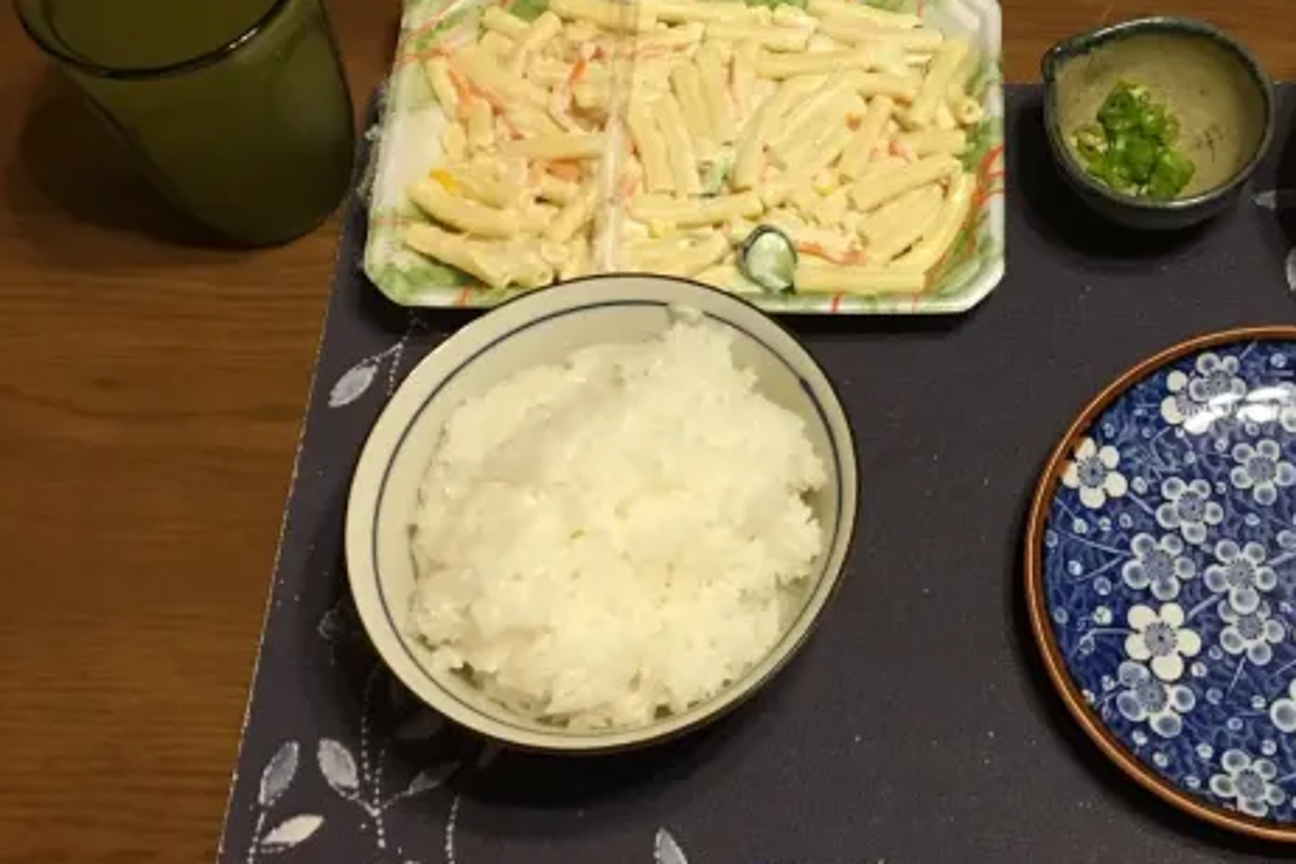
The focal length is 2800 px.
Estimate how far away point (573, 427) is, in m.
0.786
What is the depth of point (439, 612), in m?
0.767
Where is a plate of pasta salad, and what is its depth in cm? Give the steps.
Position in the image: (691, 136)
Opposite edges: (382, 136), (1000, 141)
Size in pixels = √((1000 - 382)² + (141 - 136)²) = 618 px
Actual size ≈ 19.3 cm
Distance = focal length × actual size / size in pixels = 2800 × 19.3 / 618 = 87.4 cm
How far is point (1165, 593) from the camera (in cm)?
80.1
